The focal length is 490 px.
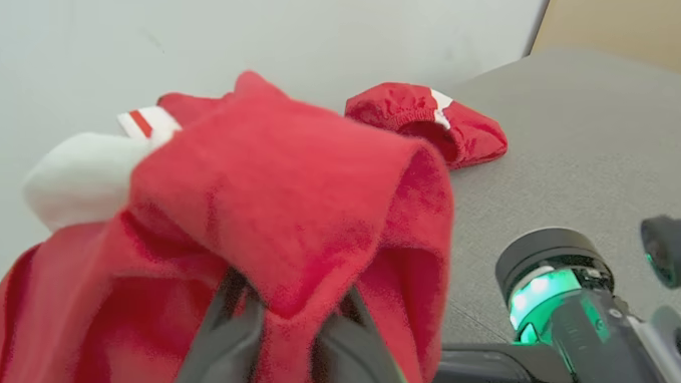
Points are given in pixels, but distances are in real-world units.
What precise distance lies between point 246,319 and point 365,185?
34 millimetres

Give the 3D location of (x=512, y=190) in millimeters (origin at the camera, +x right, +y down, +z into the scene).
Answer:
(195, 0, 595)

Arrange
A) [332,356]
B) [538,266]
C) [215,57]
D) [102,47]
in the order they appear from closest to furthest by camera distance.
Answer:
1. [332,356]
2. [538,266]
3. [102,47]
4. [215,57]

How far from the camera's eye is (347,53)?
1020mm

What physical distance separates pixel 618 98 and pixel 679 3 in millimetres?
864

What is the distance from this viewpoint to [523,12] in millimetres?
1613

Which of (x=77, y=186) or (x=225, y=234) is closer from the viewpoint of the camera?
(x=225, y=234)

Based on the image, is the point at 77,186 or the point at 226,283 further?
the point at 77,186

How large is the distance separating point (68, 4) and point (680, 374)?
65.3 centimetres

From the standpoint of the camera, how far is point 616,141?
0.728m

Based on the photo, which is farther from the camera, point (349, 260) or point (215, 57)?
point (215, 57)

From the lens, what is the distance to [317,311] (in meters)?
0.080

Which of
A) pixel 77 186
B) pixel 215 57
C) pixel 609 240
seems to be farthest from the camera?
pixel 215 57

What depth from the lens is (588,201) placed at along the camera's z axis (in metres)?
0.598

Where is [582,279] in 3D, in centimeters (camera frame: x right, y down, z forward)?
(9.1, 3.4, 19.7)

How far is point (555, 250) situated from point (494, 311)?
28.4cm

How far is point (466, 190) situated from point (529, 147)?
14.8 cm

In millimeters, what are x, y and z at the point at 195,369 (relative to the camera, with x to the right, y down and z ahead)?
(-21, 26, 69)

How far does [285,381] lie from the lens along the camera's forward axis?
3.14 inches

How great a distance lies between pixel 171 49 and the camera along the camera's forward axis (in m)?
0.695

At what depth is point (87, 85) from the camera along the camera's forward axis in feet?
2.031

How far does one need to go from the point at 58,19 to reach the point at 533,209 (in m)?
0.595

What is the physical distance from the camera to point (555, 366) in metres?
0.155
